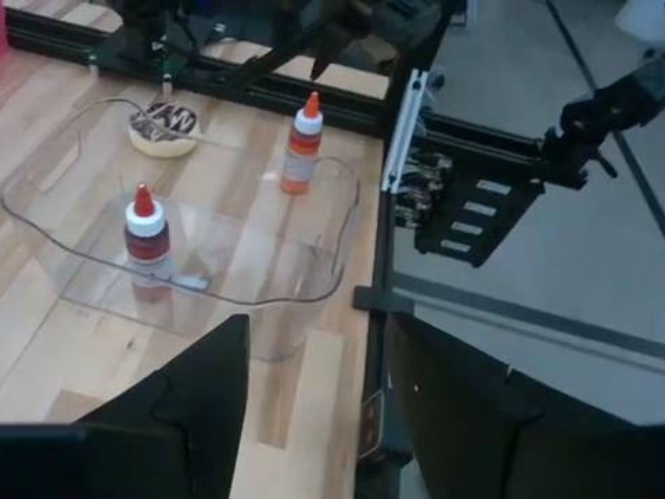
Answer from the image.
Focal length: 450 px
If the red-capped bottle at column 148, row 247 were pushed a little toward the right edge of the frame, would it get farther from the centre?
No.
If you stuck a marker halfway between the red-capped bottle at column 148, row 247 and the orange-capped bottle at column 305, row 133, which side of the marker would the orange-capped bottle at column 305, row 133 be on, right or left?
Right.
